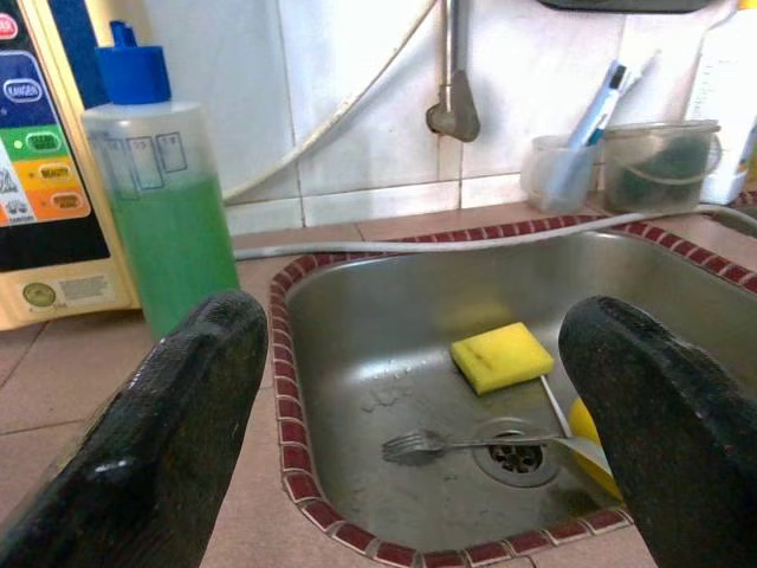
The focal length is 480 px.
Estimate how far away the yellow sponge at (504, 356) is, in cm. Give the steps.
Real size ≈ 9.6 cm
Edges: (463, 370), (541, 345)
Size in pixels = √((541 − 463)² + (370 − 345)²) = 82 px
Distance from the camera = focal length × real size / size in pixels = 480 × 9.6 / 82 = 56.2 cm
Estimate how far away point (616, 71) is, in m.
0.46
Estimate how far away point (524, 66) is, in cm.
52.5
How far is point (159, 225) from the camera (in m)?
0.25
